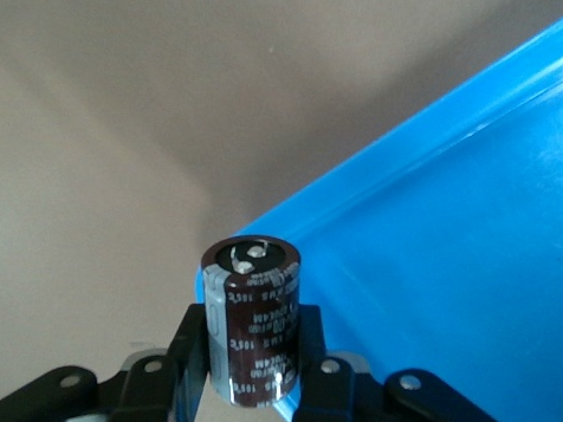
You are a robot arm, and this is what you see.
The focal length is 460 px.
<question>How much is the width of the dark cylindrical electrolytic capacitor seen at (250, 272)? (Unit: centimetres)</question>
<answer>That'd be about 3 cm.</answer>
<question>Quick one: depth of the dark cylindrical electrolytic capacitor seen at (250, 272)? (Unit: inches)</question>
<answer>About 5 in.</answer>
